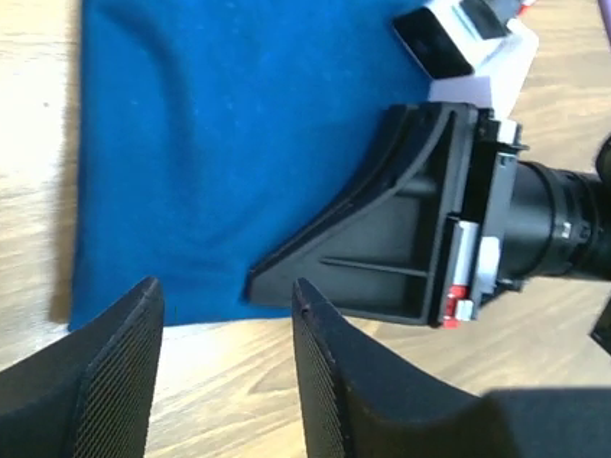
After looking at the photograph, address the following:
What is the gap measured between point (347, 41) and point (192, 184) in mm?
117

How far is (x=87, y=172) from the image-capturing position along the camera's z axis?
0.213 meters

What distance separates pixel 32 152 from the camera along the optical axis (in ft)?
0.667

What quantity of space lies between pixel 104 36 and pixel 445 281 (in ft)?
0.575

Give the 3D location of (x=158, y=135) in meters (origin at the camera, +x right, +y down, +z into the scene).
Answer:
(-0.061, -0.039, 0.229)

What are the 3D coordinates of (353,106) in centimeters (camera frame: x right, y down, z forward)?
(2.4, -6.4, 29.6)

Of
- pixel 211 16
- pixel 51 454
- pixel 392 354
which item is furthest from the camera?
pixel 211 16

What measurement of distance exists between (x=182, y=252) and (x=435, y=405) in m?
0.181

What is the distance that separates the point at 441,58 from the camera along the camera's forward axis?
289 millimetres

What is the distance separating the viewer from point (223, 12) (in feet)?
0.805

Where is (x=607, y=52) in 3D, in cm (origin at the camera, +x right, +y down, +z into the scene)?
(26.7, -15.7, 52.7)

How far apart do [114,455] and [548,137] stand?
44.3cm

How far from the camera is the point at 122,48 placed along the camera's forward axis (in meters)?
0.217

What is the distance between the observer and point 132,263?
0.224m

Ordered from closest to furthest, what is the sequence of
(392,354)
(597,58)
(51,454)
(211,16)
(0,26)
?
(51,454) < (392,354) < (0,26) < (211,16) < (597,58)

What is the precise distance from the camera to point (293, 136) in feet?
0.904

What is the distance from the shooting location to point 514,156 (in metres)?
0.250

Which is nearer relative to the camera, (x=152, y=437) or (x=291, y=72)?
(x=152, y=437)

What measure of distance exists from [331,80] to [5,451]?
0.258 m

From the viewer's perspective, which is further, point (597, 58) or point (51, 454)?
point (597, 58)

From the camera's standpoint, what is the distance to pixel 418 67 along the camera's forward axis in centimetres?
31.5

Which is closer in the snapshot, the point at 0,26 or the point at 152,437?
the point at 0,26

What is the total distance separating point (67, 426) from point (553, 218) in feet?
0.823
